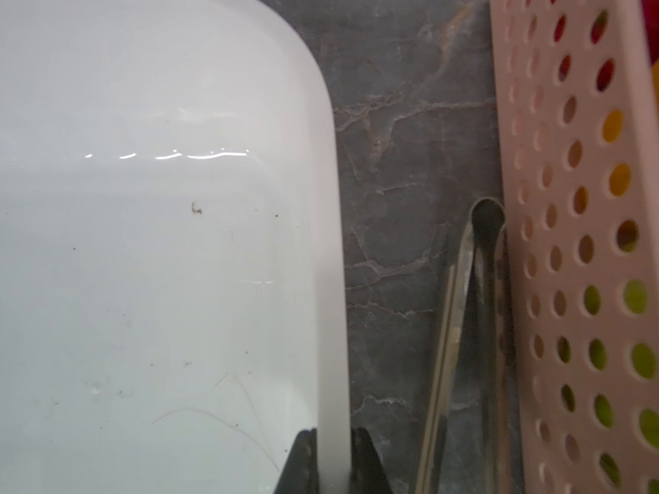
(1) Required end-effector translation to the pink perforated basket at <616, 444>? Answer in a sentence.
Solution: The TCP reaches the pink perforated basket at <616, 444> after a tool-frame translation of 7.7 centimetres to the right, 0.7 centimetres up and 0.4 centimetres back.
